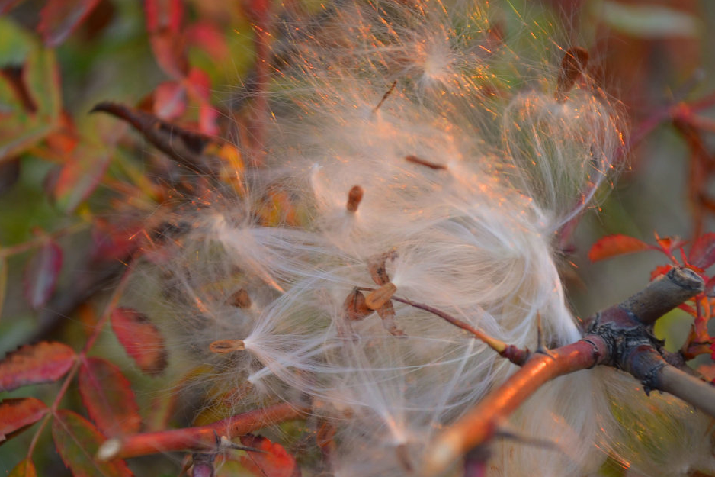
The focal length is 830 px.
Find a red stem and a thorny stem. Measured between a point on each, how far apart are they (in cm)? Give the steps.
Red stem: at (205, 433), depth ≈ 11.0 cm
Thorny stem: at (596, 348), depth ≈ 10.9 cm
Offset across the image ≈ 5.3 cm
Depth offset = 11.0 - 10.9 = 0.1 cm
Straight-line distance = sqrt(offset across the image^2 + depth offset^2) = sqrt(5.3^2 + 0.1^2) = 5.3 cm
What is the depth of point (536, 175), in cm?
13.7
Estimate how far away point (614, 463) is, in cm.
12.6
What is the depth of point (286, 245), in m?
0.133
